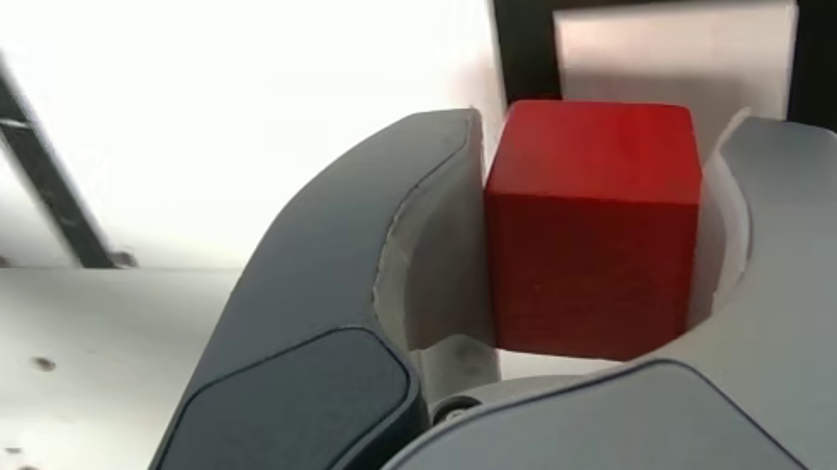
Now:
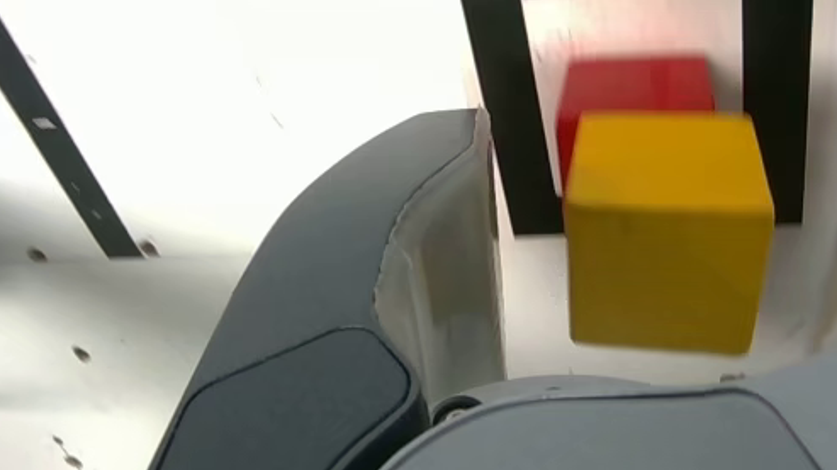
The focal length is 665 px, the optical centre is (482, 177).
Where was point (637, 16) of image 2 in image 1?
[678, 44]
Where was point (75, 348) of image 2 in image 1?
[37, 358]
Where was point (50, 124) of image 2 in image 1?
[22, 125]
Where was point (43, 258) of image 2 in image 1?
[6, 265]
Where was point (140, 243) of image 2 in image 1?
[116, 253]
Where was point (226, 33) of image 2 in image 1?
[227, 37]
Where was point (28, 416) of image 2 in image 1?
out of view
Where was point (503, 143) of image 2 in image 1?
hidden
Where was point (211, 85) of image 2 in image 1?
[206, 92]
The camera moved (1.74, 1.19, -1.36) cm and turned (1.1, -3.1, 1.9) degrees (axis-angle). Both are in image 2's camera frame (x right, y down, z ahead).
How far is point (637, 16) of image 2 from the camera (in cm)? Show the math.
Match in image 1: (678, 44)
Lens distortion: small
With the camera's turn undone = (678, 44) rotated by (-1.1, 3.1, -1.9) degrees = (713, 48)
Disparity in x = 713 - 637 = 76 px
Pixels from centre = 713 - 482 = 231 px
Depth = (focal length * move right - pixels from centre * move ahead) / disparity = (665 * 1.74 - 231 * (-1.36)) / 76 = (1157.1 - (-314.16)) / 76 = 1471.26 / 76 = 19.4 cm
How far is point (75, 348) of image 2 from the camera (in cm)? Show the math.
Match in image 1: (37, 358)
Lens distortion: small
With the camera's turn undone = (37, 358) rotated by (-1.1, 3.1, -1.9) degrees = (91, 379)
Disparity in y = 379 - 348 = 31 px
Pixels from centre = 379 - 177 = 202 px
Depth = (focal length * move down - pixels from centre * move ahead) / disparity = (665 * 1.19 - 202 * (-1.36)) / 31 = (791.35 - (-274.72)) / 31 = 1066.07 / 31 = 34.4 cm
